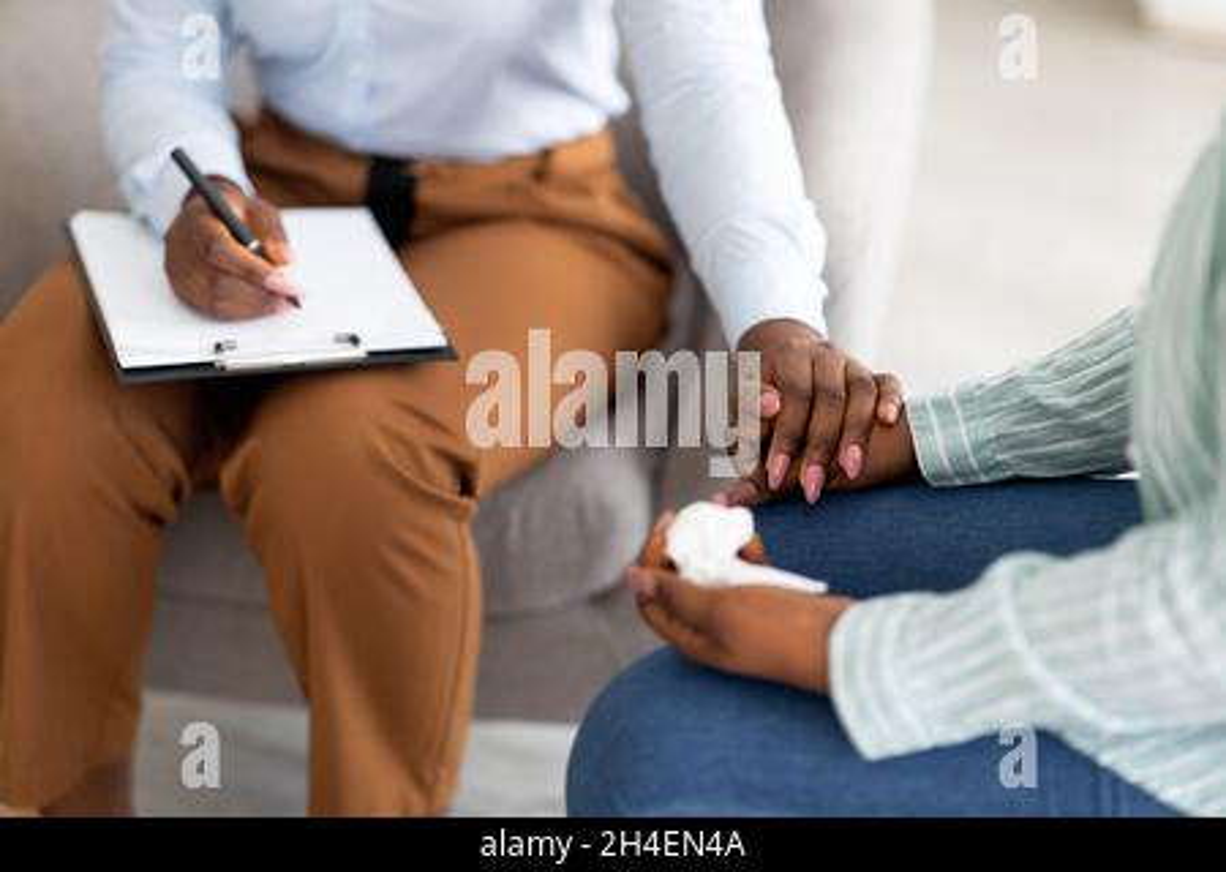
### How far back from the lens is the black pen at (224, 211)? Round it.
7 feet.

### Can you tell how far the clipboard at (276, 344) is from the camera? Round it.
7 feet.

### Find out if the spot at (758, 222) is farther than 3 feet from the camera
Yes.

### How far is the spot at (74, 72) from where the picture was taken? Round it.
8 feet.

